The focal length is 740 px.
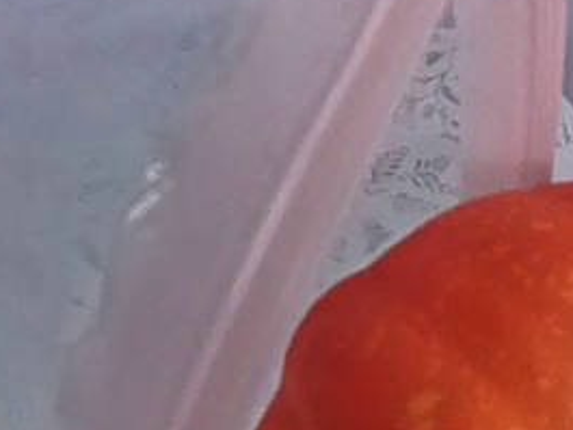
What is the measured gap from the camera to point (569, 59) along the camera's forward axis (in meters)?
0.70

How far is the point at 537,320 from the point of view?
7.4cm

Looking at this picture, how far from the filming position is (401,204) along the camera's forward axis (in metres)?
0.51

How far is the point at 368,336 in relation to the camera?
0.08m

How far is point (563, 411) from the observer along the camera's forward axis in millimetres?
70

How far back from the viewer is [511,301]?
0.250 ft
